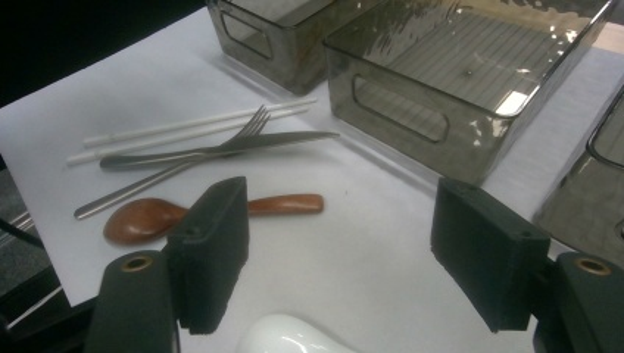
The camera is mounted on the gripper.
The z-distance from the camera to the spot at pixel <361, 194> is 254 millimeters.
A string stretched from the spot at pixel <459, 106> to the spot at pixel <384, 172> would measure 84 millimeters.
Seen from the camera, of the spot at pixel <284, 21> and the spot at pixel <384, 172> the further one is the spot at pixel <284, 21>.
